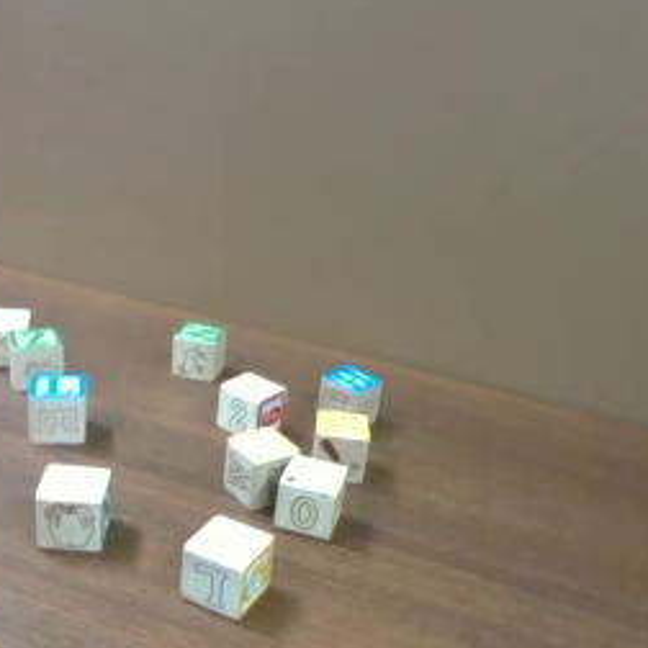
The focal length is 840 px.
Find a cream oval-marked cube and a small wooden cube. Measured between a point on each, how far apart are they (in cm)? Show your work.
Cream oval-marked cube: at (312, 479), depth: about 42.3 cm
Small wooden cube: at (222, 579), depth: about 35.9 cm
Difference in the image plane: about 5.0 cm
Depth difference = 42.3 - 35.9 = 6.4 cm
Distance = sqrt(difference in the image plane^2 + depth difference^2) = sqrt(5.0^2 + 6.4^2) = 8.1 cm
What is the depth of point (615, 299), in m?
0.586
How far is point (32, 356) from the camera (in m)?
0.517
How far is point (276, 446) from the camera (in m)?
0.445
